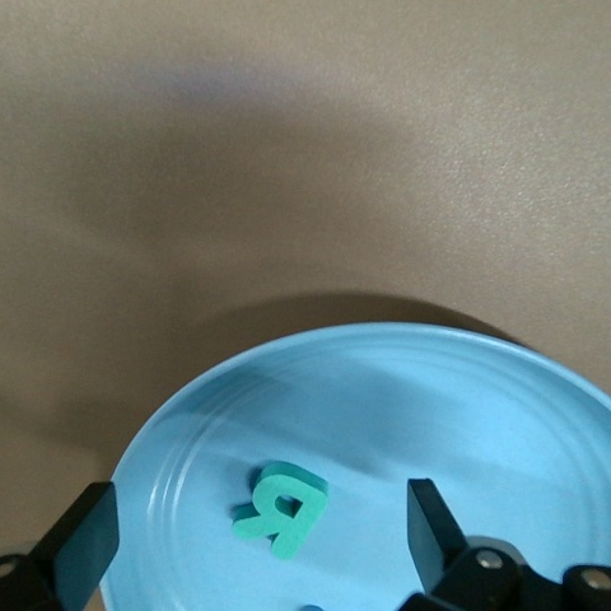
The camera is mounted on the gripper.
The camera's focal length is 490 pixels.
need to line the fingers up with the blue plate at 547,432, which way, left or right?
=> Right.
Up or down relative to the camera picture to get the arm pointing at the blue plate at 547,432?
=> Up.
